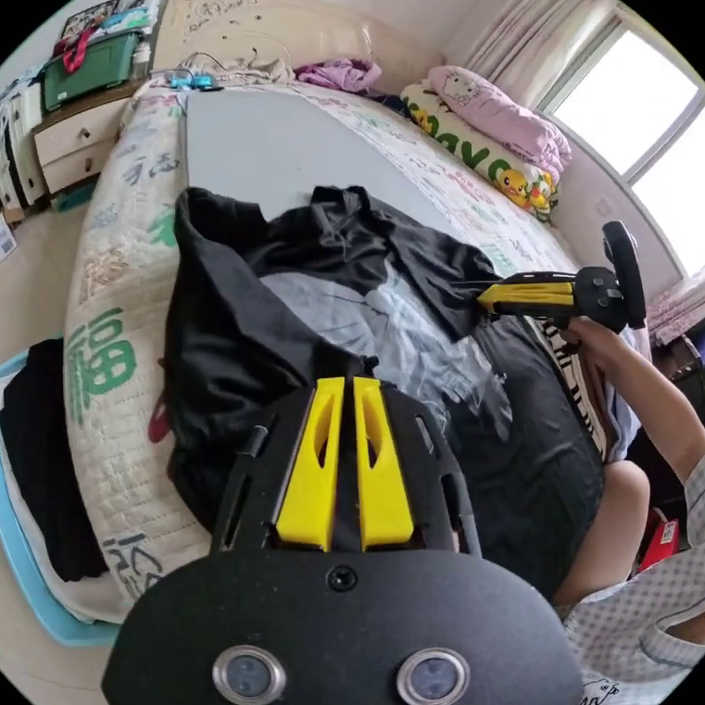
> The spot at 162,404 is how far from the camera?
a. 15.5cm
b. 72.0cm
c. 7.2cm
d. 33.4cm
a. 15.5cm
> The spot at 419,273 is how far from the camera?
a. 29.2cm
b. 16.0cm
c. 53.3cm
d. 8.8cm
a. 29.2cm
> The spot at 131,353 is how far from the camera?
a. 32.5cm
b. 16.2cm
b. 16.2cm
